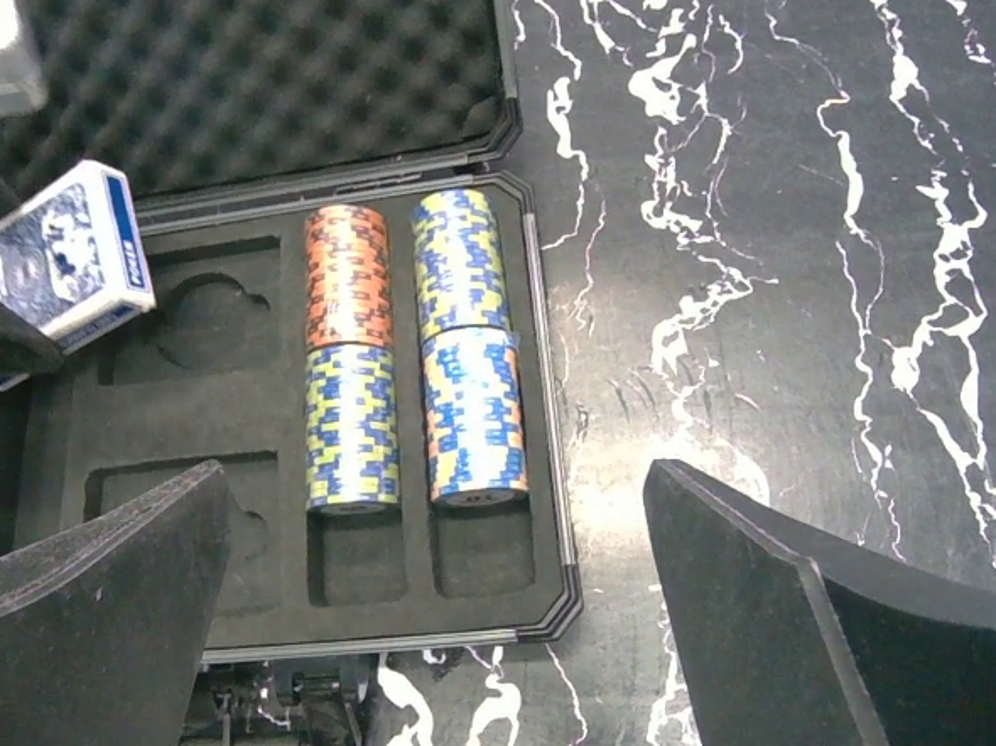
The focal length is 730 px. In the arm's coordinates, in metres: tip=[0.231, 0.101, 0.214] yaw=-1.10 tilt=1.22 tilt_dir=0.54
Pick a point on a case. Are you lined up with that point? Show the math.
Case: at (340, 61)
Spot straight below the gripper: (520, 561)
Error right in the picture ≈ -0.070 m
Error up in the picture ≈ 0.229 m
Picture right, in the arm's axes = (cos(yaw), sin(yaw)) = (cos(-1.10), sin(-1.10)) = (0.454, -0.891)
Picture up, in the arm's axes = (-sin(yaw), cos(yaw)) = (0.891, 0.454)
Move = error right × picture right + error up × picture up = -0.070 × (0.454, -0.891) + 0.229 × (0.891, 0.454) = (0.172, 0.166) m
Target = tip + move = (0.231, 0.101) + (0.172, 0.166) = (0.403, 0.267) m
Length of the move = √(0.172² + 0.166²) = 0.239 m
Lined up (within 0.02 m)? 0.239 ≥ 0.02, so no
